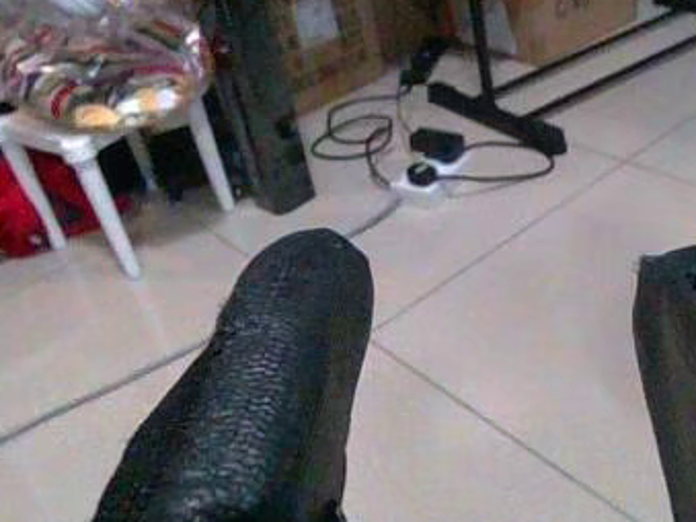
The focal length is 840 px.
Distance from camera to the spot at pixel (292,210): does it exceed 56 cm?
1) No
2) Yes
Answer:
2
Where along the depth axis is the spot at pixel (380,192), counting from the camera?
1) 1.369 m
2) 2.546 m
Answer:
1
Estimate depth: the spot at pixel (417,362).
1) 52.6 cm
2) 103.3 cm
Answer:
2
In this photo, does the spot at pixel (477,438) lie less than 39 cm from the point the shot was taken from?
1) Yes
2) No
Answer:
2
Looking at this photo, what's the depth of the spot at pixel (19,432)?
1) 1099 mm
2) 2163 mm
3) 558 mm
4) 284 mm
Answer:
1
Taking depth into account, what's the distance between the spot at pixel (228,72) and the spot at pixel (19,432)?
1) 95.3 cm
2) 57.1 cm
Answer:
2
